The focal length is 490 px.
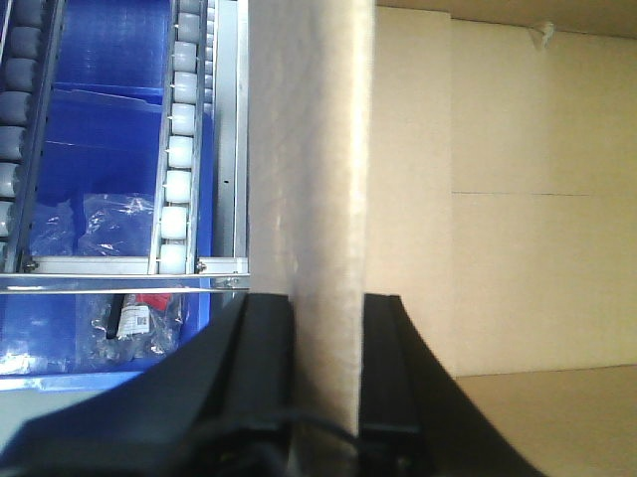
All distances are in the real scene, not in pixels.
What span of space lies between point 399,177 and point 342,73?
258 millimetres

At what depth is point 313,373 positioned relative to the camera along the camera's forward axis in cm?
8.8

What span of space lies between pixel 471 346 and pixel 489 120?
0.542 ft

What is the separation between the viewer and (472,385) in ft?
1.121

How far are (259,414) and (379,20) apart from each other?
317 millimetres

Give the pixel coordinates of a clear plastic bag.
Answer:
[110, 224]

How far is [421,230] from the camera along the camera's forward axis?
33.5cm

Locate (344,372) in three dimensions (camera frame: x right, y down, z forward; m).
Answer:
(0.006, 0.026, 0.082)

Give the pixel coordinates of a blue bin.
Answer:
(90, 129)

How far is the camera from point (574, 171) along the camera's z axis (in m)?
0.380

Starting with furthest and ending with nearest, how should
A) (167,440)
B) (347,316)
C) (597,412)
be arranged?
(597,412), (347,316), (167,440)

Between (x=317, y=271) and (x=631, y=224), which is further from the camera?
(x=631, y=224)

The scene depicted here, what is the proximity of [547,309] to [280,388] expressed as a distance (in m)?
0.345

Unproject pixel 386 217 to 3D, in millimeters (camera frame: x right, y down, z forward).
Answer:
(53, 1, 327)

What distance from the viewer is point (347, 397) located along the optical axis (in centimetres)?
8.1

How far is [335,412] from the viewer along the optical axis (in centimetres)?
8.2

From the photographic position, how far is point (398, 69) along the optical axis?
0.337 m

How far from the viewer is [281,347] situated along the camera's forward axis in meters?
0.092

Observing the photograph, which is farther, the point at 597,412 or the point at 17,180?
the point at 17,180
